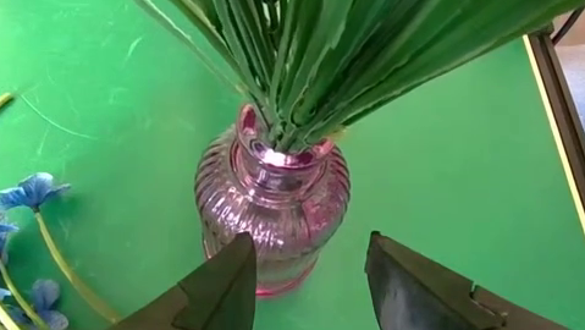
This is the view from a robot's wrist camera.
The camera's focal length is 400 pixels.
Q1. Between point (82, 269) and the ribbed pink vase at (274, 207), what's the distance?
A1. 13.2 cm.

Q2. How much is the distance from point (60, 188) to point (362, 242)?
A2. 17.2 cm.

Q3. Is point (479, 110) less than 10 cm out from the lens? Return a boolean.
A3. False

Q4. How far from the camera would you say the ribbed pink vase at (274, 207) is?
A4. 13.5 cm.

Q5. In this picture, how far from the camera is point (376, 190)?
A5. 25.0 cm.

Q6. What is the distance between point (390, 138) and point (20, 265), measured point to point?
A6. 23.1 cm.

